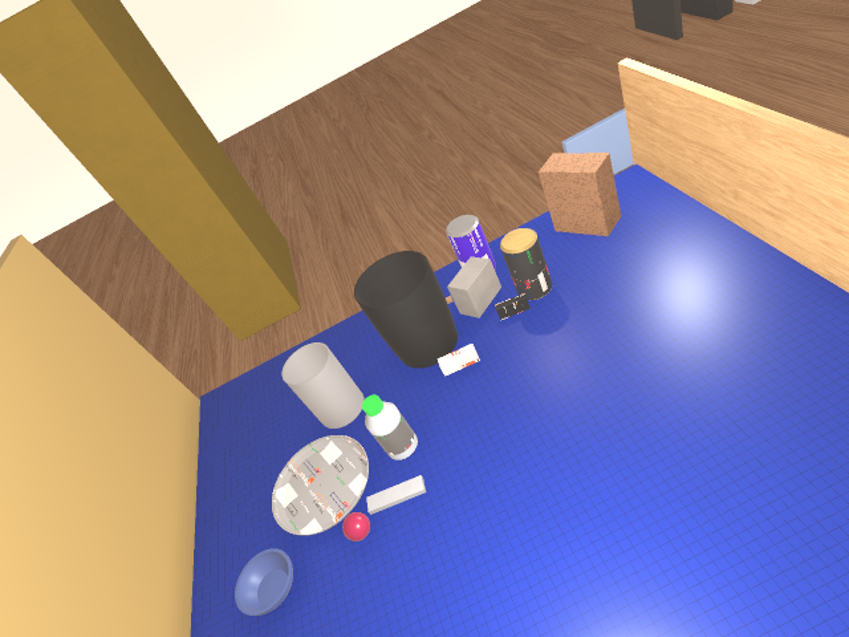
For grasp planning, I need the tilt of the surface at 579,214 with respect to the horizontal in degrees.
90 deg
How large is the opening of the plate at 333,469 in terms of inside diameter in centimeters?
17.1 cm
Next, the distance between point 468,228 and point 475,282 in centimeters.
10.6 cm
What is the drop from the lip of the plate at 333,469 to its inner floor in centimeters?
1.1 cm
